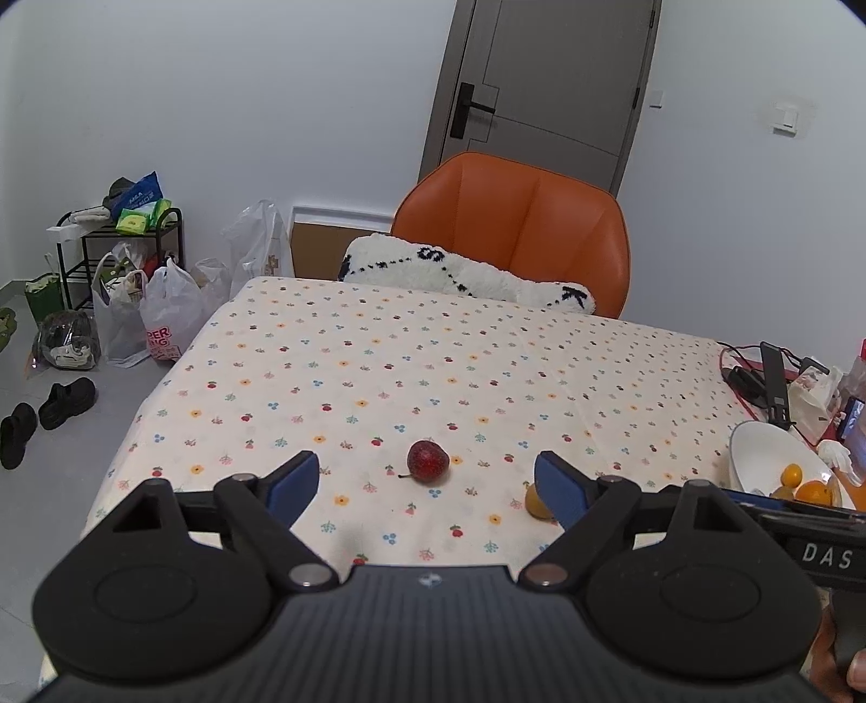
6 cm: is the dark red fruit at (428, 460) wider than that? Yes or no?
No.
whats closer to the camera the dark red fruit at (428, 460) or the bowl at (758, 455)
The dark red fruit.
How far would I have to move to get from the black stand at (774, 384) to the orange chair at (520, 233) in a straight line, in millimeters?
Around 565 mm.
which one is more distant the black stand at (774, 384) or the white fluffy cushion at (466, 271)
The white fluffy cushion.
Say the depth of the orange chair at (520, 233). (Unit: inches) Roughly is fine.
Around 31 in.
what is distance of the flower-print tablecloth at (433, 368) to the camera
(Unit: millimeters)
Around 338 mm.
